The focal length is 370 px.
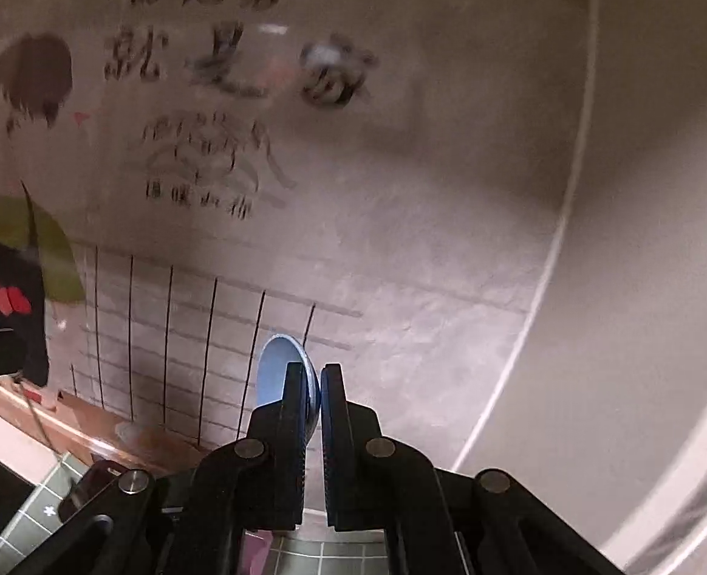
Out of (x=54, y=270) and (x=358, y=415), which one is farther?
(x=54, y=270)

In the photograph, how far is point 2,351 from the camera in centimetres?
10.6

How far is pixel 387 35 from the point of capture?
0.229 m

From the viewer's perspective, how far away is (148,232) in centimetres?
27.4

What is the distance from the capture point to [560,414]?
0.226 meters

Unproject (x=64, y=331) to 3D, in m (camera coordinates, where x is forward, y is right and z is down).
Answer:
(0.306, -0.301, 0.049)

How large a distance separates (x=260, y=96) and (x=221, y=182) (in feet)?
0.238

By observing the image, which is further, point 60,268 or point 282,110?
point 60,268

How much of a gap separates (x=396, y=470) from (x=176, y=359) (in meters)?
0.296

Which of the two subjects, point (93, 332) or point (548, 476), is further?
point (93, 332)

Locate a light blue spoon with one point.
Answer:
[280, 369]

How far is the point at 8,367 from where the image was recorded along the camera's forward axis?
0.108m

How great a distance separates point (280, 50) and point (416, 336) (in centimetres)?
24.8

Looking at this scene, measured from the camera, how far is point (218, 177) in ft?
0.859

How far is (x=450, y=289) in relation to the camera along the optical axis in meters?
0.292

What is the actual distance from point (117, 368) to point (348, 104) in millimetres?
327

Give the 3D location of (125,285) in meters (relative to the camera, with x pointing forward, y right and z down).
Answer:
(0.289, -0.202, 0.000)

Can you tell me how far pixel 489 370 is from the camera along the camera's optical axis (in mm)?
317
